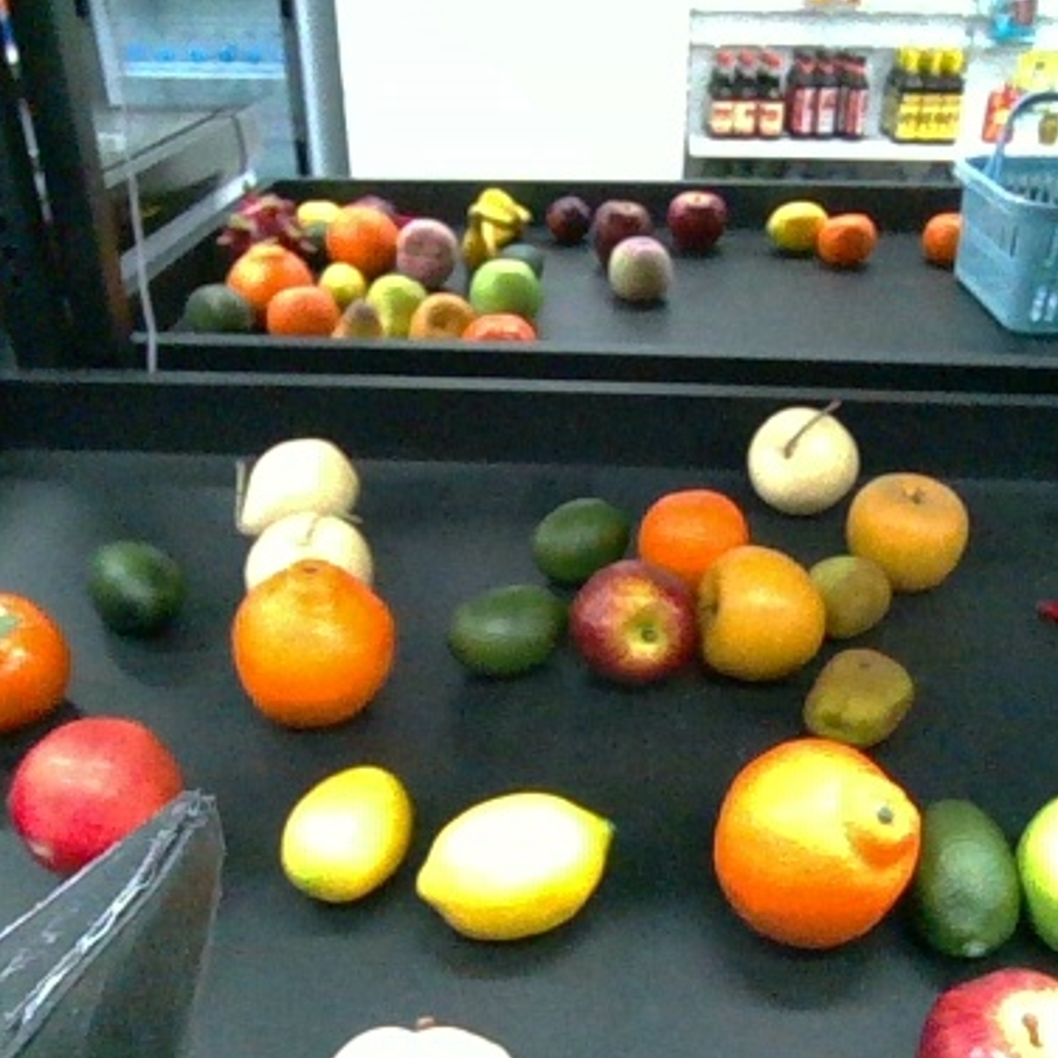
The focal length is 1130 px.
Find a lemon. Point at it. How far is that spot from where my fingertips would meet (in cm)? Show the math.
Where the fingertips would meet: at (665, 839), depth ≈ 10.0 cm
Lemon: at (516, 862), depth ≈ 52.5 cm
Ahead = object depth - fingertip depth = 52.5 - 10.0 = 42.5 cm
Right of the fingertips ≈ -3.7 cm
Down from the fingertips ≈ 10.6 cm
Straight-line distance = √(ahead² + right² + down²) = √(42.5² + (-3.7)² + 10.6²) = 44.0 cm
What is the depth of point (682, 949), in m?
0.546
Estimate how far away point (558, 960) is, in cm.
53.9
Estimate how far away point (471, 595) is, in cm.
82.2
